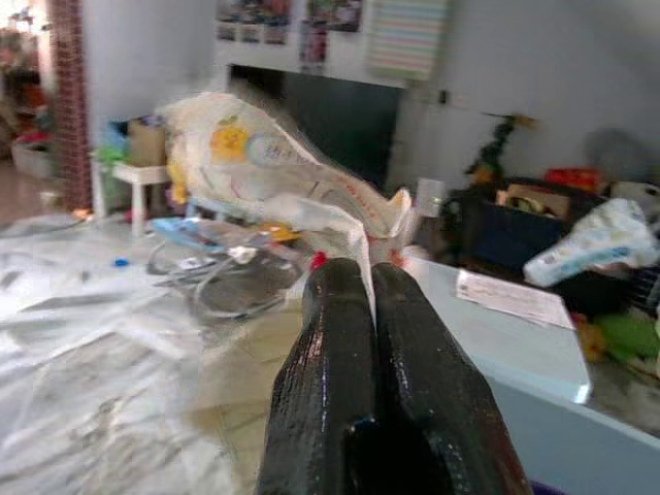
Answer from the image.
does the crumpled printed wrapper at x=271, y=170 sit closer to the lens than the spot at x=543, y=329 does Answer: yes
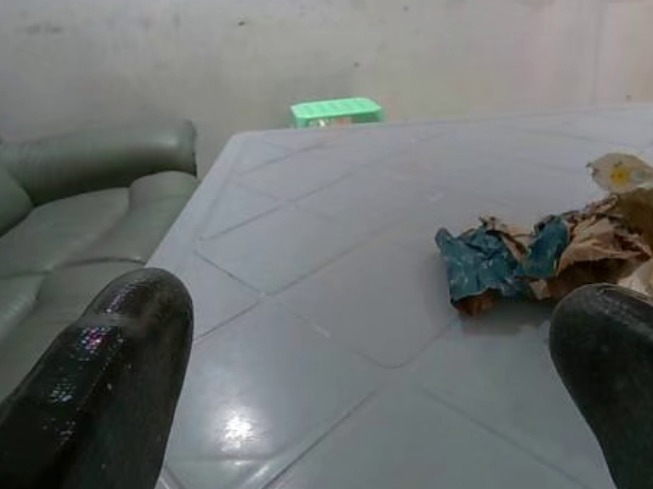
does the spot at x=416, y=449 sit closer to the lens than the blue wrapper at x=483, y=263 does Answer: yes
